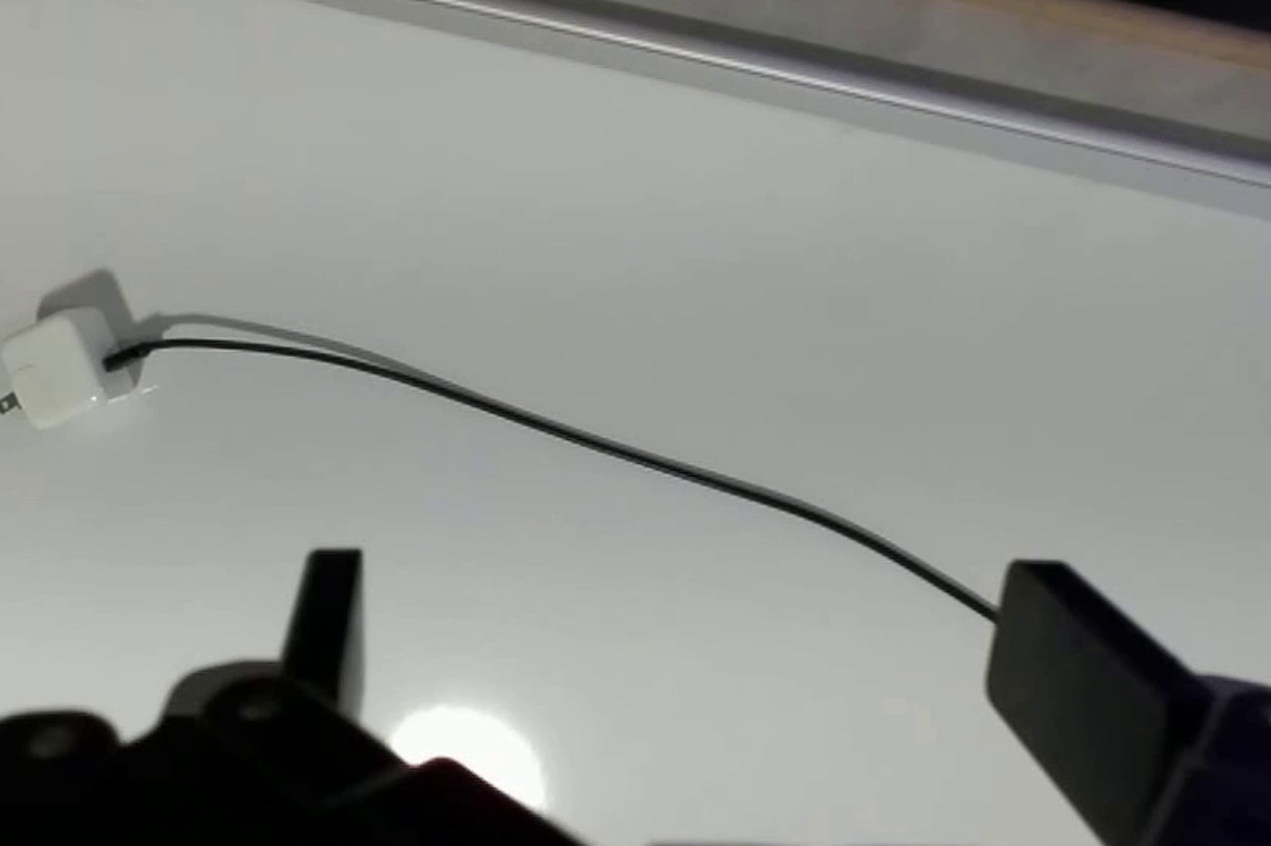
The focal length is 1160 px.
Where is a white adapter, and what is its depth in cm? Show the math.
Pixel: (54, 352)
Edge pixels: (12, 388), (113, 343)
Size in pixels = sqrt((113 - 12)^2 + (388 - 343)^2) = 111 px
Actual size: about 5.1 cm
Depth = focal length * actual size / size in pixels = 1160 * 5.1 / 111 = 53.3 cm
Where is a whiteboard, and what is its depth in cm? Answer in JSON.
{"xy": [1040, 363], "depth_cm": 43.5}
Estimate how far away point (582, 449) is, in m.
0.491
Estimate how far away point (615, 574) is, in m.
0.499
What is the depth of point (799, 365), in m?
0.459
